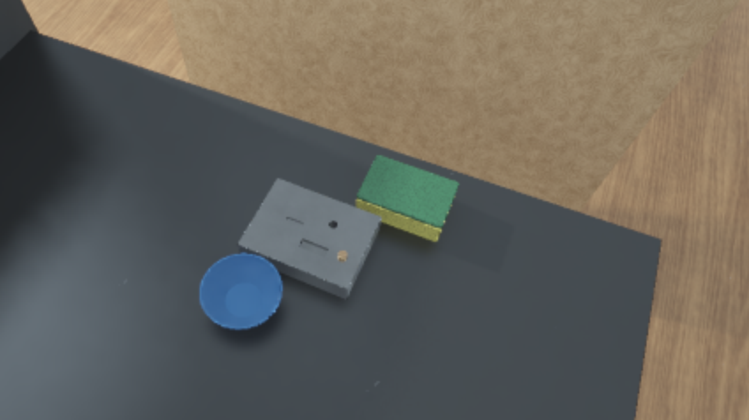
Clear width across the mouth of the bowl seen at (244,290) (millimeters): 85 mm
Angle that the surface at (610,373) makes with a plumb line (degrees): 90 deg
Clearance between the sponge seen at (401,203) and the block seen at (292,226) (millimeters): 9 mm
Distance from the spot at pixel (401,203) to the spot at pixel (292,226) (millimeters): 128 mm
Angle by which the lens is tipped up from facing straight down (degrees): 34 deg
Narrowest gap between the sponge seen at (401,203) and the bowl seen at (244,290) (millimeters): 129 mm
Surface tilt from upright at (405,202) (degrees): 89 deg
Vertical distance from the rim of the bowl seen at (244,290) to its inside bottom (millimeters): 26 mm
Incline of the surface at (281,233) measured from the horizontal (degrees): 0 deg
